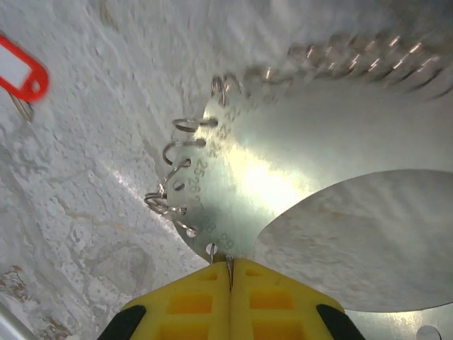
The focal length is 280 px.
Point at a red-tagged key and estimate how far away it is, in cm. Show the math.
Location: (24, 78)
Edges: (4, 88), (29, 55)
Apparent span = sqrt((29 - 4)^2 + (88 - 55)^2) = 41 px
True span: about 2.2 cm
Distance = focal length * true span / apparent span = 280 * 2.2 / 41 = 15.0 cm
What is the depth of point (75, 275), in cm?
15.6
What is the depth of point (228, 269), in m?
0.084
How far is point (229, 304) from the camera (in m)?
0.064
